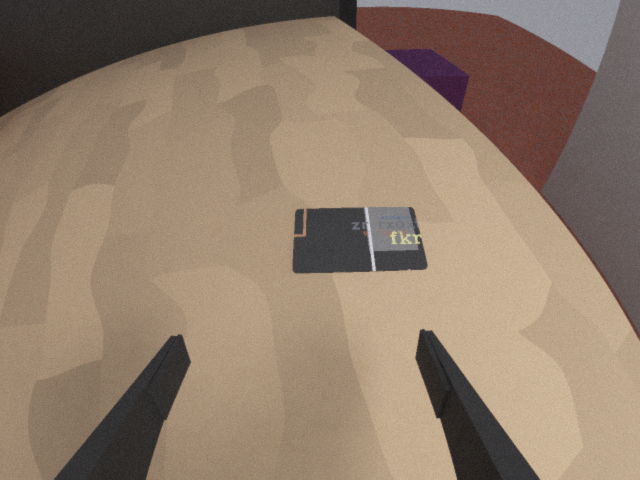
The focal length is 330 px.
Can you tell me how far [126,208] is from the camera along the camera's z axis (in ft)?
0.802

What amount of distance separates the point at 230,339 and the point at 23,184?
0.355 metres

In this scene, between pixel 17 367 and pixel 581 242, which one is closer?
pixel 17 367

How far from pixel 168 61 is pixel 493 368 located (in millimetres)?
606

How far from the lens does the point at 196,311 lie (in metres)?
0.187

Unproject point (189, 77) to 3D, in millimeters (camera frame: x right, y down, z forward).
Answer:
(-187, -233, 406)

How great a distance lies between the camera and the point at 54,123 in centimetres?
37.6

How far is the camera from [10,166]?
31.7 cm

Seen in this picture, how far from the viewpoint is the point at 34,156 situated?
32.1 centimetres

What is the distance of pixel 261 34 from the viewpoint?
516 millimetres

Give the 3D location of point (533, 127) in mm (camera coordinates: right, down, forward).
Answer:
(1452, -765, 1821)

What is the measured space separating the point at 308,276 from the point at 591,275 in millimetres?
214

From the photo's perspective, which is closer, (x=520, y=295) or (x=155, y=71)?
(x=520, y=295)

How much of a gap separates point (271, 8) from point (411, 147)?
1.637ft

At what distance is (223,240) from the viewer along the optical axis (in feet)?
0.721

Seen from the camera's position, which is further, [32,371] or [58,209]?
[58,209]

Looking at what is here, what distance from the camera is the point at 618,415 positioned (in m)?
0.125
